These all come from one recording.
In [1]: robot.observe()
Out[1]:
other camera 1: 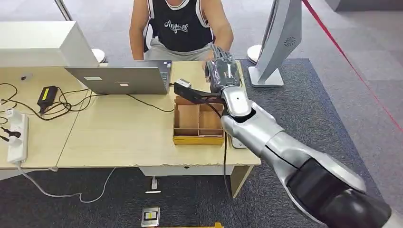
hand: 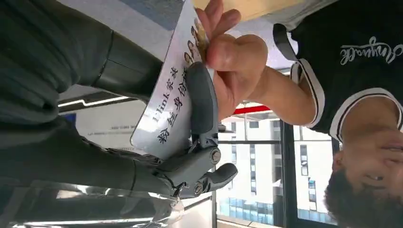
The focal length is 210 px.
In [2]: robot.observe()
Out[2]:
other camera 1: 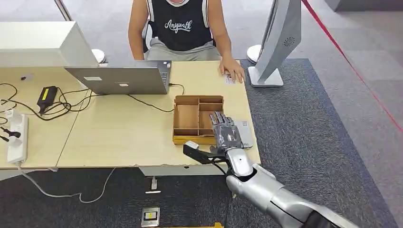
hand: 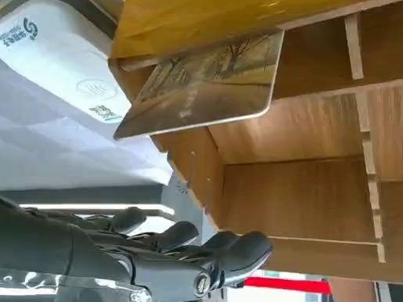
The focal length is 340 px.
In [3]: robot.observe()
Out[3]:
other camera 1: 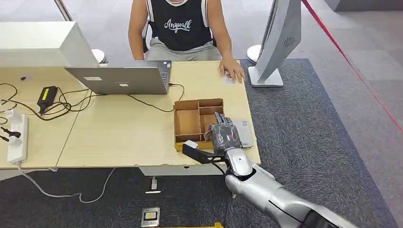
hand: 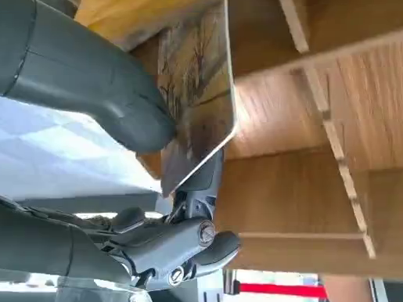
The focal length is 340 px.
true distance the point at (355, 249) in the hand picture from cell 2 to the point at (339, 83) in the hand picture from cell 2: 0.4 ft.
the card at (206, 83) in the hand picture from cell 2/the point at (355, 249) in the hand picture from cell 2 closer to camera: The card at (206, 83) in the hand picture from cell 2.
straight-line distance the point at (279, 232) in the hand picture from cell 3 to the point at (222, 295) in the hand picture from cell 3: 4.2 ft.
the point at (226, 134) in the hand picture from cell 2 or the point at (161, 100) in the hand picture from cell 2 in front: The point at (161, 100) in the hand picture from cell 2.
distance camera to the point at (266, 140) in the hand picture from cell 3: 0.8 ft.
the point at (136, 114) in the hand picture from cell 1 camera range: 12.1 ft.
